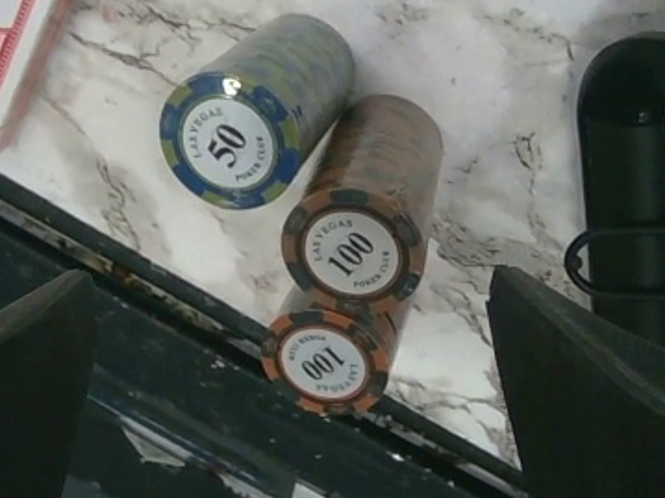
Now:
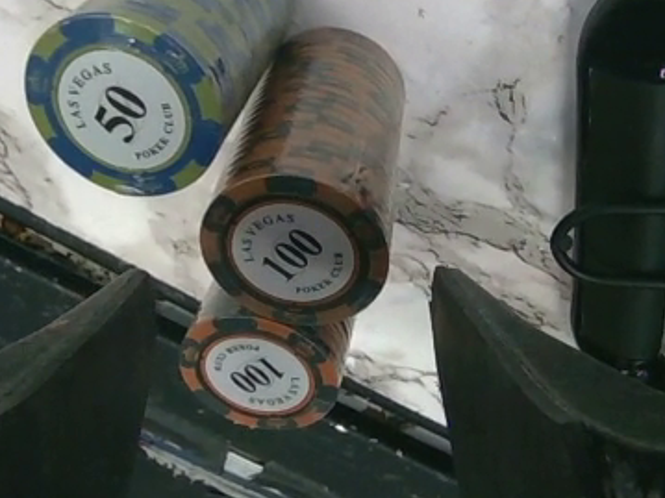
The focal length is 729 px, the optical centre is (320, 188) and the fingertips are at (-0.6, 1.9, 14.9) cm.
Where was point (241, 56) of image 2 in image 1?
[314, 107]
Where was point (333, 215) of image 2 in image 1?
[381, 220]
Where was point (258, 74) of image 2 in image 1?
[326, 126]
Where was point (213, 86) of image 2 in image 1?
[294, 123]
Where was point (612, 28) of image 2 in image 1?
[598, 85]
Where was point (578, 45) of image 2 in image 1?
[577, 102]
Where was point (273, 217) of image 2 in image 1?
[336, 223]
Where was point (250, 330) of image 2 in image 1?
[318, 322]
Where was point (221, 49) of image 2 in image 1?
[300, 99]
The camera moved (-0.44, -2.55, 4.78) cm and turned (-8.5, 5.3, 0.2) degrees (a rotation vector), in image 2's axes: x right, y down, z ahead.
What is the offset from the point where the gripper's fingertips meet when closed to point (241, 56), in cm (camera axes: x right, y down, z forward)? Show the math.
Same point in image 1: (314, 107)
Lens distortion: small
Without the rotation = (314, 107) rotated by (8.5, -5.3, -0.2) degrees = (245, -6)
Parallax in y = -6 - 56 = -62 px
Pixels from centre = -6 - 188 = -194 px
Depth = (focal length * move down - pixels from centre * move ahead) / parallax = (729 * (-2.55) - (-194) * 4.78) / (-62) = (-1858.95 - (-927.32)) / (-62) = -931.63 / (-62) = 15.0 cm
Right of the camera = (x - centre x) * depth / focal length = (241 - 320) * 15.0 / 729 = -1.6 cm
Down from the camera = (y - centre y) * depth / focal length = (56 - 188) * 15.0 / 729 = -2.7 cm
Offset = (right, down, depth) - fingertips = (-1.6, -2.7, 15.0) - (-0.6, 1.9, 14.9) = (-1.0, -4.6, 0.1) cm
Between the fingers? no
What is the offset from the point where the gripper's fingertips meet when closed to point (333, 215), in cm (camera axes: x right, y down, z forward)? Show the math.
Same point in image 1: (381, 220)
Lens distortion: small
Without the rotation = (381, 220) rotated by (8.5, -5.3, -0.2) degrees = (313, 111)
Parallax in y = 111 - 215 = -104 px
Pixels from centre = 111 - 188 = -77 px
Depth = (focal length * move down - pixels from centre * move ahead) / parallax = (729 * (-2.55) - (-77) * 4.78) / (-104) = (-1858.95 - (-368.06)) / (-104) = -1490.89 / (-104) = 14.3 cm
Right of the camera = (x - centre x) * depth / focal length = (333 - 320) * 14.3 / 729 = 0.3 cm
Down from the camera = (y - centre y) * depth / focal length = (215 - 188) * 14.3 / 729 = 0.5 cm
Offset = (right, down, depth) - fingertips = (0.3, 0.5, 14.3) - (-0.6, 1.9, 14.9) = (0.9, -1.4, -0.6) cm
Between the fingers? maybe
